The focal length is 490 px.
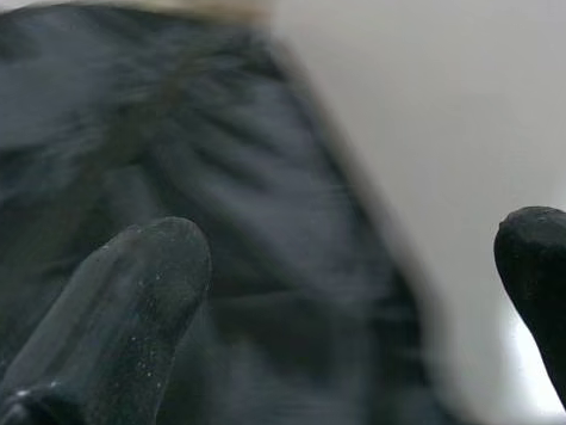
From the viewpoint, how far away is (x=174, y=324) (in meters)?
0.084

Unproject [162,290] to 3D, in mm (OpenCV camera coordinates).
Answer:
(-19, 12, 77)

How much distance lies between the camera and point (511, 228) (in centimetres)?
9.2

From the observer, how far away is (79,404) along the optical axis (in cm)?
5.8

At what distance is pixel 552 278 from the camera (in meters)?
0.078

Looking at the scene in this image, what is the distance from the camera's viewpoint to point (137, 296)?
7.0 cm

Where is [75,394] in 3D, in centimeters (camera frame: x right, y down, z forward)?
(-2.4, 2.1, 5.8)

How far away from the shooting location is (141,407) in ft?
0.238

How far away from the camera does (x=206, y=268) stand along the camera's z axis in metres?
0.101

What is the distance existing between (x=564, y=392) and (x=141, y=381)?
2.59 inches

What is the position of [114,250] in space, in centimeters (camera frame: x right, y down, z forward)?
(-2.6, 0.6, 7.8)

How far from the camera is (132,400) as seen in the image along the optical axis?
0.228 feet

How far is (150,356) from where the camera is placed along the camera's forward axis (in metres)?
0.074

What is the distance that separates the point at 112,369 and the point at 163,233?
0.091 feet
